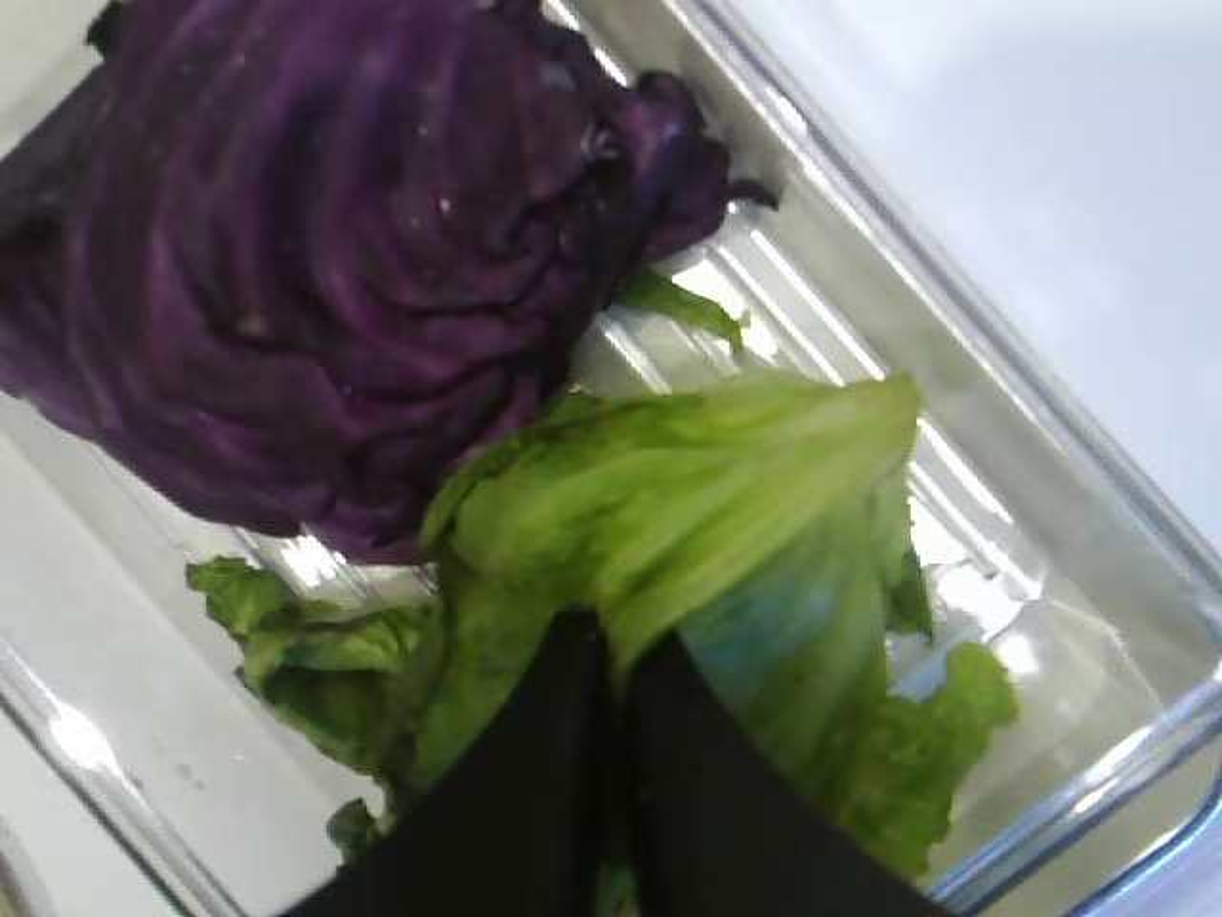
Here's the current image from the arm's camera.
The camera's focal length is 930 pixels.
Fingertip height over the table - 2.1 inches
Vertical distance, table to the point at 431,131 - 1.4 inches
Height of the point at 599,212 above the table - 1.3 inches
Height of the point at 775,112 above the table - 0.9 inches
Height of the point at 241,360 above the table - 1.7 inches
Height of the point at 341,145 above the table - 1.6 inches
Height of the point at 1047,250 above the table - 0.0 inches
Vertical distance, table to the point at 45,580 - 0.0 inches
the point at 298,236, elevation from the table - 1.6 inches
